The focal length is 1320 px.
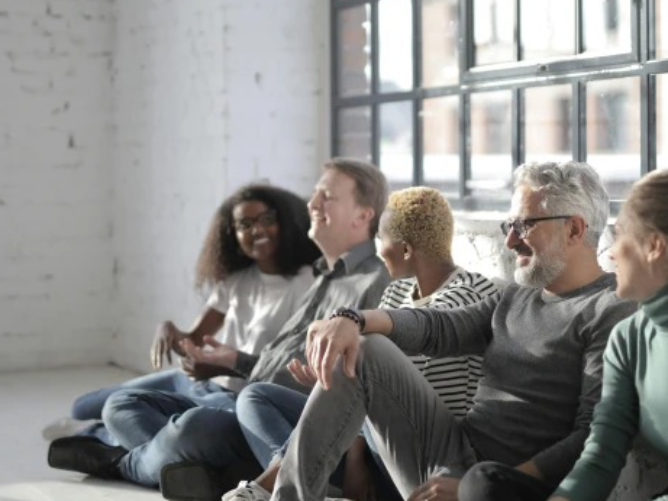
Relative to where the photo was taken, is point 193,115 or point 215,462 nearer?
point 215,462

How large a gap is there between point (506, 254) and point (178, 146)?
240 cm

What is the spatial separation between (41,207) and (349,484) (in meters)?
3.52

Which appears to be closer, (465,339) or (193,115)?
(465,339)

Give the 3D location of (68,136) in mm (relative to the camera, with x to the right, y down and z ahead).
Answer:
(-1392, -597, 6932)

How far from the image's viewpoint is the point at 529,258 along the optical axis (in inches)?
126

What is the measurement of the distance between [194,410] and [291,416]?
12.5 inches

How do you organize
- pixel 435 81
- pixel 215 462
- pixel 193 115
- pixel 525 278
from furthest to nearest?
pixel 193 115, pixel 435 81, pixel 215 462, pixel 525 278

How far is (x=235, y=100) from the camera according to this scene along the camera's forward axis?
18.8 feet

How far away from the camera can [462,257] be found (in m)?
4.53

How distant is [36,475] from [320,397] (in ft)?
5.60

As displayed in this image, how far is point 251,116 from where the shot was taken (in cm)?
577

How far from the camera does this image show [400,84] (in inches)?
207

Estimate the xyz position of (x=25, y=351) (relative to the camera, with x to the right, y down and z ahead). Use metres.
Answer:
(-1.61, 0.52, 6.91)

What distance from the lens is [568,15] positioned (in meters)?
4.21

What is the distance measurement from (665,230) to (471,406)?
942 mm

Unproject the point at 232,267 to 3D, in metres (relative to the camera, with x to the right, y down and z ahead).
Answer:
(-0.37, 0.06, 4.77)

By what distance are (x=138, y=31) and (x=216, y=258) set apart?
227 centimetres

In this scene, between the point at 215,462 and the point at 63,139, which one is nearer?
the point at 215,462

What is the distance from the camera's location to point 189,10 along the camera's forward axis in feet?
19.8

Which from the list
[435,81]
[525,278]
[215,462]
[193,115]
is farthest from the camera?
[193,115]

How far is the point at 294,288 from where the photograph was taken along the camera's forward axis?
15.0 feet

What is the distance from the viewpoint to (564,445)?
9.86 feet
